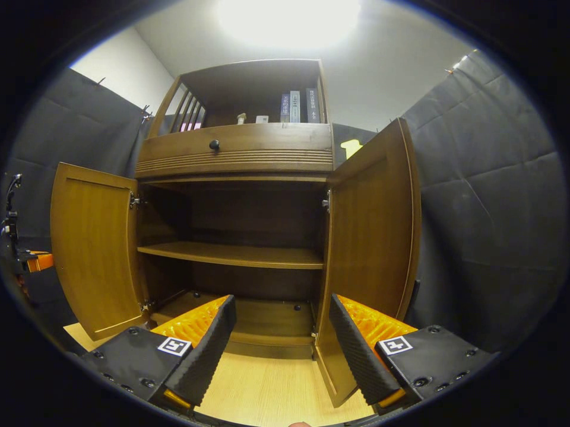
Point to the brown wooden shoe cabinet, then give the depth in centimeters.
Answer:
(234, 153), 43.3 centimeters

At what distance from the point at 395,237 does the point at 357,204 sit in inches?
4.67

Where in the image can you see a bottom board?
(257, 315)

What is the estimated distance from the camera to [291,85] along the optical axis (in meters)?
0.640

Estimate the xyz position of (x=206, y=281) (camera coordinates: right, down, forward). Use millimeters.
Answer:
(-352, 347, 761)

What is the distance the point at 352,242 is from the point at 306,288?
569 millimetres

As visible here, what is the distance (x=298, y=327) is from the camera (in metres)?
0.500

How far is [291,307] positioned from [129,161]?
4.541 ft

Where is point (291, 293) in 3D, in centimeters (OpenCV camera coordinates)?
(3.0, 39.1, 75.9)

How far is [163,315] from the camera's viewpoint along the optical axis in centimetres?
43.9

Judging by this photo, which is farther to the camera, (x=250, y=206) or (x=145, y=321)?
(x=250, y=206)

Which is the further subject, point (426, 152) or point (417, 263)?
point (426, 152)

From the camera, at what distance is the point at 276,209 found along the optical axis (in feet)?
2.494

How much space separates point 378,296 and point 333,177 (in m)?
0.284

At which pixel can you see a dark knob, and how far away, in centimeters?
(214,144), 42.1 centimeters

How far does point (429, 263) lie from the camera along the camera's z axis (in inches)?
28.89

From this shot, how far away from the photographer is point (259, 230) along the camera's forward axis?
0.760m

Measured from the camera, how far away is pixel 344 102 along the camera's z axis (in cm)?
123.3

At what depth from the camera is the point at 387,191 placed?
183 millimetres

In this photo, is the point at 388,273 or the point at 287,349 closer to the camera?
the point at 388,273
